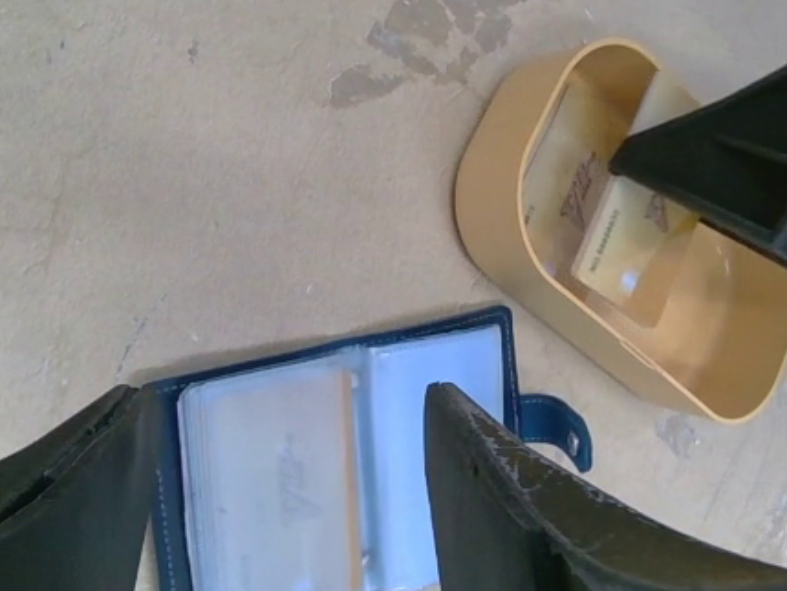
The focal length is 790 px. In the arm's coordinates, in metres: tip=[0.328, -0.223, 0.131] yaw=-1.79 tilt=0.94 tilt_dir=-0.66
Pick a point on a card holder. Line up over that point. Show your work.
Card holder: at (288, 509)
Going straight down, the gripper lands at: (117, 342)
Error right in the image ~ 0.057 m
Error up in the image ~ -0.060 m
Image right, in the arm's axes = (cos(yaw), sin(yaw)) = (cos(-1.79), sin(-1.79)) = (-0.217, -0.976)
Image up, in the arm's axes = (-sin(yaw), cos(yaw)) = (0.976, -0.217)
Move = error right * image right + error up * image up = 0.057 * (-0.217, -0.976) + (-0.060) * (0.976, -0.217) = (-0.071, -0.043) m
New position = tip + move = (0.328, -0.223) + (-0.071, -0.043) = (0.257, -0.266) m
Length of the move = sqrt((-0.071)**2 + (-0.043)**2) = 0.083 m
Already lined up (within 0.02 m)? 0.083 >= 0.02, so no
